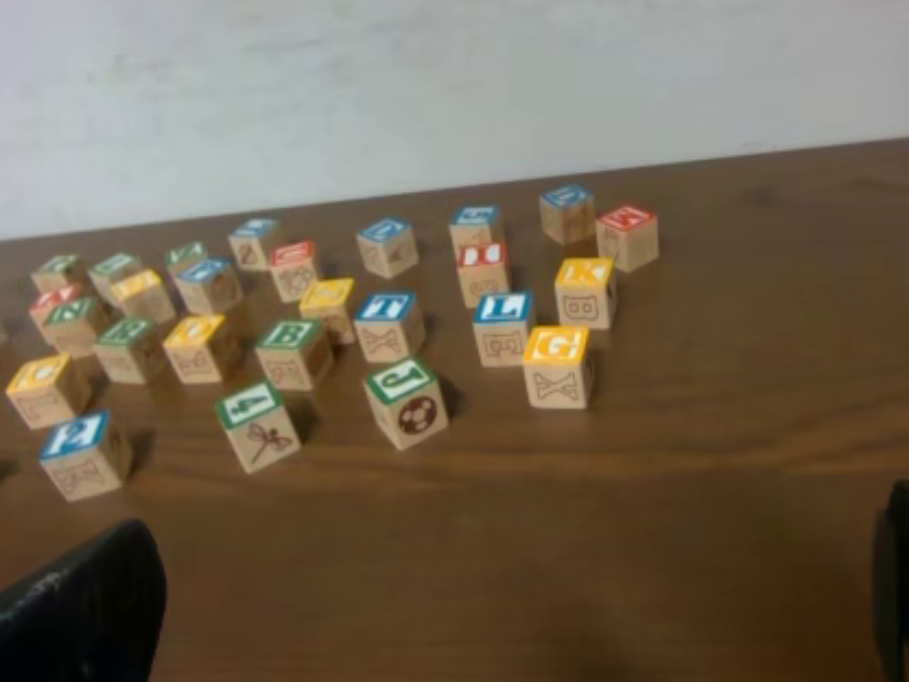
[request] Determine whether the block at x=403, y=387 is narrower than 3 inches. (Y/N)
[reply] Y.
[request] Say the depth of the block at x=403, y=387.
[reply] Depth: 13.7 inches.
